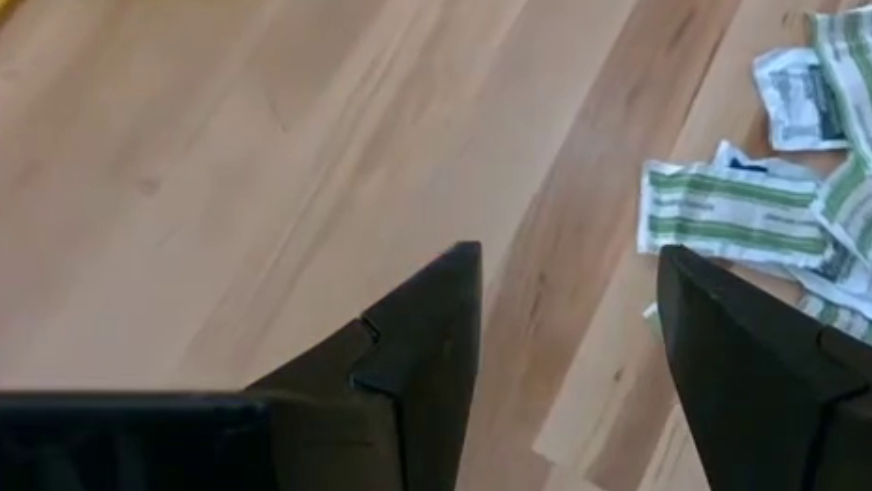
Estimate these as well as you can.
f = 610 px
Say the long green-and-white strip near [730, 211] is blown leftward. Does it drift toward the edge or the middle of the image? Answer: The middle
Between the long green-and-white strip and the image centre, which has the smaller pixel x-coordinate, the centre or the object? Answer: The centre
